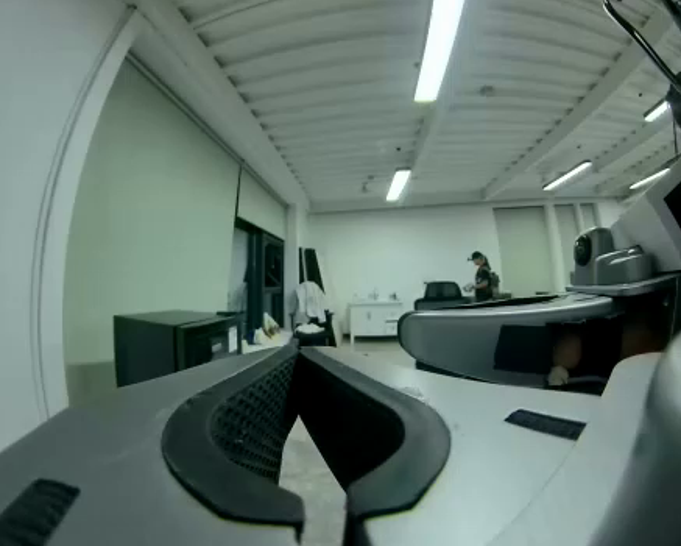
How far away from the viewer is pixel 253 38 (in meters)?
1.114

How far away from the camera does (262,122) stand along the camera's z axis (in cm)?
215.3

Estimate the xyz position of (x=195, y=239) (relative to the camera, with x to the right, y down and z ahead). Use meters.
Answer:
(-1.162, -0.246, 1.648)

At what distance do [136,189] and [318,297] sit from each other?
122.94 inches

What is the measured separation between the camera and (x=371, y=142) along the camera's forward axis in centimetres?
277.6

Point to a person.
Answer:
(483, 280)

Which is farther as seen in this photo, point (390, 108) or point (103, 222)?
point (390, 108)

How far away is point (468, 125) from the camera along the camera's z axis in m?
2.408

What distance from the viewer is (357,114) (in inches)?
86.80

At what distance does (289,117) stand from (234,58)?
0.918 m

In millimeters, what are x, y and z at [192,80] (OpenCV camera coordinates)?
(-1028, -1393, 1126)

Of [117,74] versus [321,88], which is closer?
[117,74]

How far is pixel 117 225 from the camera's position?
0.910m

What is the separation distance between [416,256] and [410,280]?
486 mm

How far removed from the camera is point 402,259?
478.2 cm

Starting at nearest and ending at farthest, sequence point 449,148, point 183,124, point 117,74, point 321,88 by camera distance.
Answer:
point 117,74 → point 183,124 → point 321,88 → point 449,148

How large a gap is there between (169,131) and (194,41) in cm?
71.6

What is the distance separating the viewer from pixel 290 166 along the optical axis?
3.248 meters

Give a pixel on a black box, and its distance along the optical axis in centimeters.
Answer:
[173,345], 64.8 centimeters
